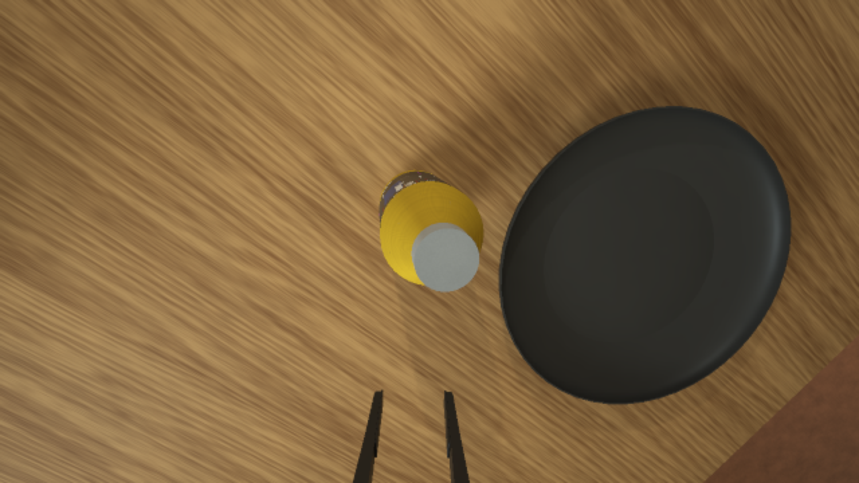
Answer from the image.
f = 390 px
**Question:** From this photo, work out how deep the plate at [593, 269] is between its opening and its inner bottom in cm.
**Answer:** approximately 2.7 cm

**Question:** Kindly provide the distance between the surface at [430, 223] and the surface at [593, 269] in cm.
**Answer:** approximately 22.8 cm

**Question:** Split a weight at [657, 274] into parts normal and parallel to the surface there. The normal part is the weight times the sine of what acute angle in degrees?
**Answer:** approximately 90°

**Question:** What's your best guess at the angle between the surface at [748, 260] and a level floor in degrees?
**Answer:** approximately 22°

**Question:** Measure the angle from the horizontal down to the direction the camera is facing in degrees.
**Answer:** approximately 74°

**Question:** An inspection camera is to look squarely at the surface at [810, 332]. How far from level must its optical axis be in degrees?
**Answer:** approximately 90°

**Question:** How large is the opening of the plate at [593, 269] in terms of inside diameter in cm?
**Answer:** approximately 26.3 cm

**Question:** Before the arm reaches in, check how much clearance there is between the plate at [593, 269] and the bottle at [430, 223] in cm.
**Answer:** approximately 4.4 cm

